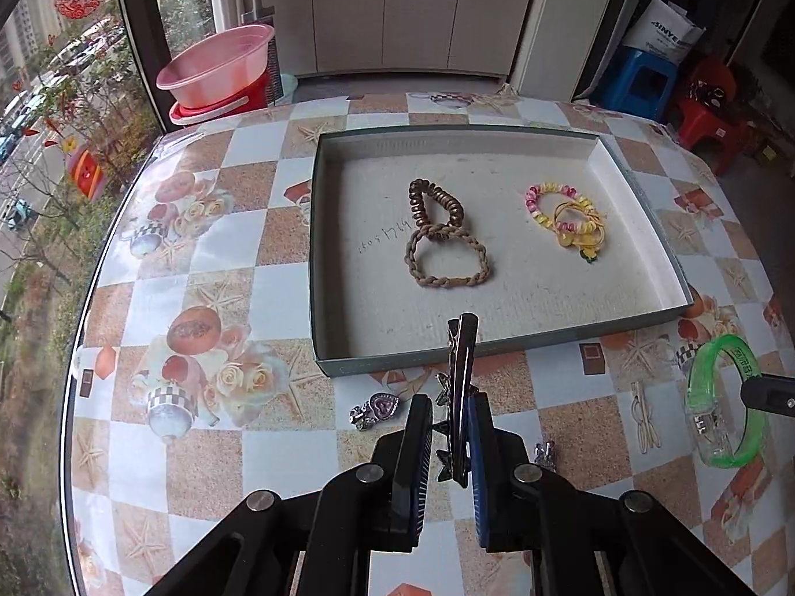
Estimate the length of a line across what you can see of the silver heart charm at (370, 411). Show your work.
True span ≈ 3.5 cm
Edge pixels: (350, 422), (399, 397)
Span in pixels = sqrt((399 - 350)^2 + (422 - 397)^2) = 55 px
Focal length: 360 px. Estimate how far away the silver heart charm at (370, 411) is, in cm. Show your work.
Depth = focal length * true span / span in pixels = 360 * 3.5 / 55 = 22.9 cm
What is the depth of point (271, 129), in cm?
31.6
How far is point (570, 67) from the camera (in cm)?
121.1
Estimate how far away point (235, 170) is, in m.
0.291
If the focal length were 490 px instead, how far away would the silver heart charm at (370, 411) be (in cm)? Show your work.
Depth = focal length * true span / span in pixels = 490 * 3.5 / 55 = 31.2 cm
